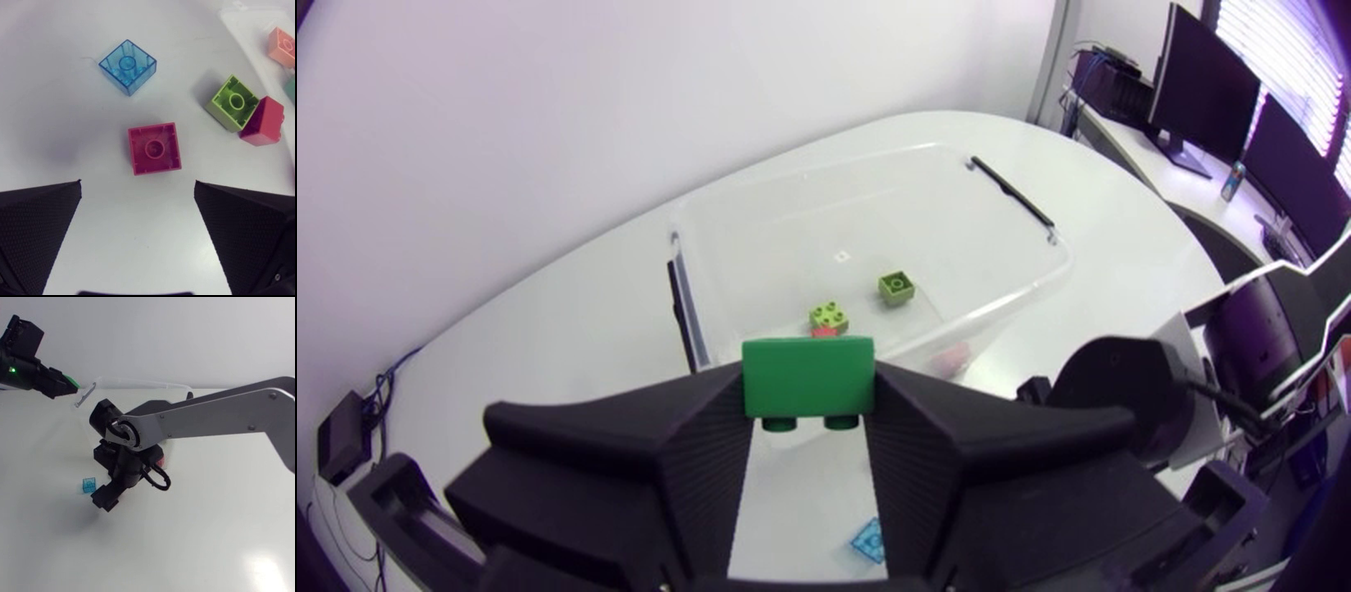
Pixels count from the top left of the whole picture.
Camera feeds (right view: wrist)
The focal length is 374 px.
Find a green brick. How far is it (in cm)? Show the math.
Pixel: (810, 377)
Opposite edges: (807, 337), (810, 417)
Span in pixels = sqrt((810 - 807)^2 + (417 - 337)^2) = 80 px
True span: about 2.1 cm
Depth = focal length * true span / span in pixels = 374 * 2.1 / 80 = 9.8 cm
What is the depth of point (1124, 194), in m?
0.617
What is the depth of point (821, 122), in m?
0.694
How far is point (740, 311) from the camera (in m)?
0.370
